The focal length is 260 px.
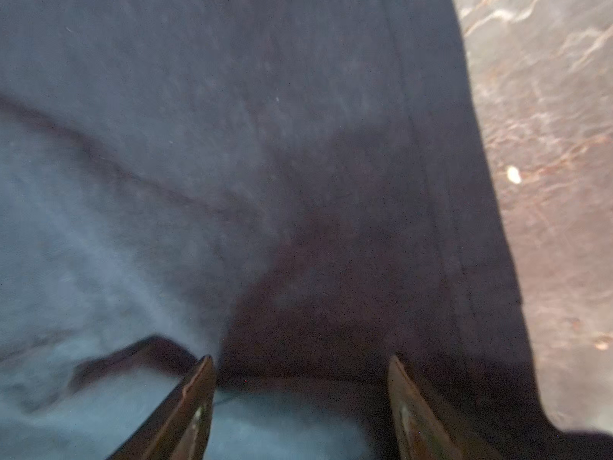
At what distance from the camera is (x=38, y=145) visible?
4.50 inches

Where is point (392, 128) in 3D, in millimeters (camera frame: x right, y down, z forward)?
(34, -38, 104)

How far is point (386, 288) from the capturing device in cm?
10.8

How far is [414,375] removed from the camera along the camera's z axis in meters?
0.083

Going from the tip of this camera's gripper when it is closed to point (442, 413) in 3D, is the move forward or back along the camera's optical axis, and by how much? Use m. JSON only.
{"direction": "back", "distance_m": 0.027}

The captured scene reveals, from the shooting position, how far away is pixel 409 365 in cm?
8.8

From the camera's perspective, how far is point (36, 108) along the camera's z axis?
0.388 ft

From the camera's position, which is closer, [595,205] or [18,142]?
[595,205]

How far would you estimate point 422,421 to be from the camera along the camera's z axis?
0.074 m

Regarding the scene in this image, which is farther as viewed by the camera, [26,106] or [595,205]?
[26,106]

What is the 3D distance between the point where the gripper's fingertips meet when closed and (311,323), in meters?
0.022

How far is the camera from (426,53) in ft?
0.330

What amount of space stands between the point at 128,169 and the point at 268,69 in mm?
75

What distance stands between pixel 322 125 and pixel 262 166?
0.098 feet

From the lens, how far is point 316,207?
0.110 m

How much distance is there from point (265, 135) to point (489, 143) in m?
0.088

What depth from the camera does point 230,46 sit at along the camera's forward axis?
10.9 centimetres

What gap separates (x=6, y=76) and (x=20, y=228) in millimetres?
74

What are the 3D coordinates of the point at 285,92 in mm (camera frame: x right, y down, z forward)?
(-9, -54, 108)

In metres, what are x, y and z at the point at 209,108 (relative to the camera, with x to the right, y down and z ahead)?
(-0.043, -0.050, 0.111)

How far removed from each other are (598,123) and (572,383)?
8.9cm

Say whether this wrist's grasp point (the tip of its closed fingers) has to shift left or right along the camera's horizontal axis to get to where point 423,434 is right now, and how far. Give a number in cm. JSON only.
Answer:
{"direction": "right", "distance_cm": 3.7}

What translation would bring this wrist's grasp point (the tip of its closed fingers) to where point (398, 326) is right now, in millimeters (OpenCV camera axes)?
(42, -12, 13)

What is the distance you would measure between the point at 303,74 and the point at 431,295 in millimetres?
99
